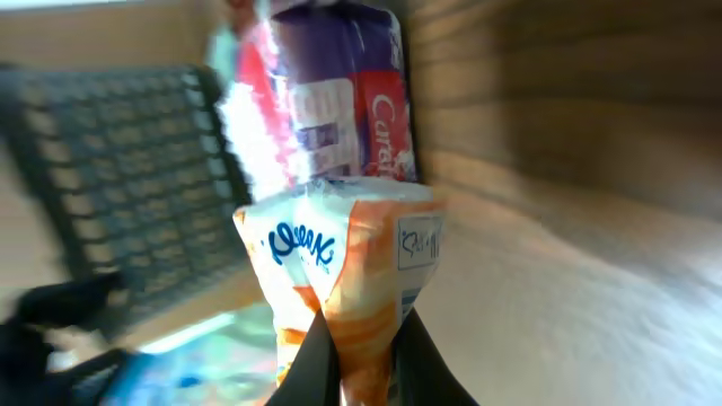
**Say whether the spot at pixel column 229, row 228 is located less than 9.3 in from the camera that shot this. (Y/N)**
N.

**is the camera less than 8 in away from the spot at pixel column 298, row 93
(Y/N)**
Y.

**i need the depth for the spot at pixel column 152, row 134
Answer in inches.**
20.4

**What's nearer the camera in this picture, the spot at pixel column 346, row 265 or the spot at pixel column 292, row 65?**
spot at pixel column 346, row 265

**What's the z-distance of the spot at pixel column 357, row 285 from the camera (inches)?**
2.8

